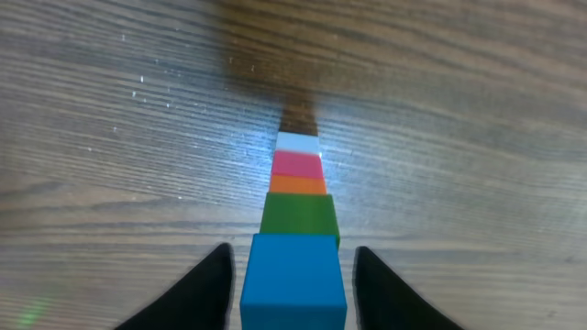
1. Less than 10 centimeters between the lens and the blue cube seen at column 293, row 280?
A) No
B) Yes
B)
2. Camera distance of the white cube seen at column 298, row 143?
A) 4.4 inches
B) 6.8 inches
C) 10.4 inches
B)
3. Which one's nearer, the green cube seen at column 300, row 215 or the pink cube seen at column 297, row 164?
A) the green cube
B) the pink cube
A)
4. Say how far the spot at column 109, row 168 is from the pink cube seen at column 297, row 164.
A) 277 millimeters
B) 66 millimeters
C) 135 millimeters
C)
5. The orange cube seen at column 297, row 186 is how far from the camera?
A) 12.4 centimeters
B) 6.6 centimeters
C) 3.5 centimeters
A)
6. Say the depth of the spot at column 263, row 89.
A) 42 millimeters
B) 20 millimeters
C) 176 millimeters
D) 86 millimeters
C)
